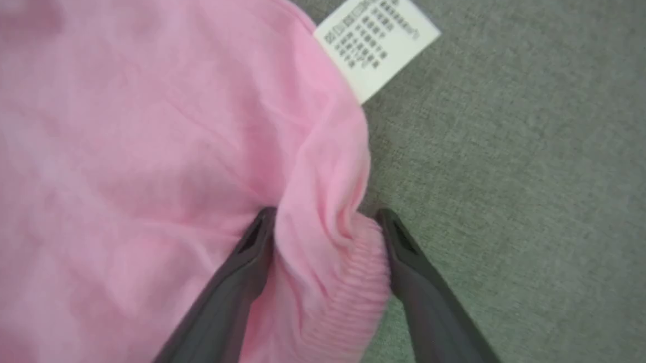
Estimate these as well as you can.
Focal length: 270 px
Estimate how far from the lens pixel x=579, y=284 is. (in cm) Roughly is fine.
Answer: Around 11 centimeters.
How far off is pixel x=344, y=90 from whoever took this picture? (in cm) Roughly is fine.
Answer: Around 9 centimeters.
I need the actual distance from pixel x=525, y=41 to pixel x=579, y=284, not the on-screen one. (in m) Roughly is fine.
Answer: Around 0.11 meters.
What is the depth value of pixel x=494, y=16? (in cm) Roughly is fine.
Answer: Around 11 centimeters.
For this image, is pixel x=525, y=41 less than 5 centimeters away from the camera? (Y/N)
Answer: N.
